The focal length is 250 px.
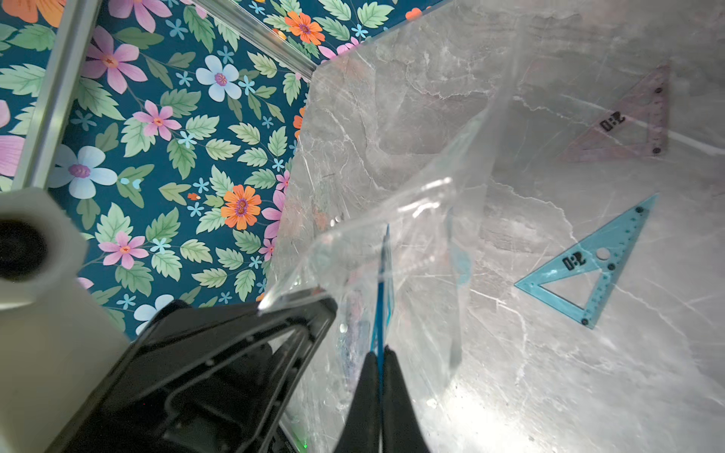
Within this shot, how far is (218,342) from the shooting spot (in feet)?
0.331

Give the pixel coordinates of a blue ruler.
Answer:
(386, 270)

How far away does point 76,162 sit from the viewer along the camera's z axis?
449 millimetres

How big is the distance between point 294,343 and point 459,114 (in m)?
0.331

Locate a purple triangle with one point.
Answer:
(627, 125)

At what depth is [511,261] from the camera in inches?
10.57

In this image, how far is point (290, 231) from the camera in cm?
59.8

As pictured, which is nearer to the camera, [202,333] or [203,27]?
[202,333]

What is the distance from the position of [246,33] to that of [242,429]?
2.416ft

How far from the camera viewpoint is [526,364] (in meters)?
0.244

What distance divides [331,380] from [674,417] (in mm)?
388

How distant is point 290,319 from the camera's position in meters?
0.107

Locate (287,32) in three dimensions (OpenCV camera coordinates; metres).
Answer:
(-0.203, -0.413, 0.596)

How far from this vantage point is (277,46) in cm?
63.5

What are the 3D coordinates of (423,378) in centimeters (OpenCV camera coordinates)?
(6.1, 18.0, 31.1)

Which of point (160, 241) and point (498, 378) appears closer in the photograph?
point (498, 378)

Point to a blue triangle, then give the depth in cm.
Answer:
(589, 270), 22.4 cm

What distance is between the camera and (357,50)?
1.774ft

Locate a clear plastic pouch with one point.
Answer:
[415,188]

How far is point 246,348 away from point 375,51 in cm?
53.4

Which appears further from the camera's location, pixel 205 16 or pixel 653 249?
pixel 205 16
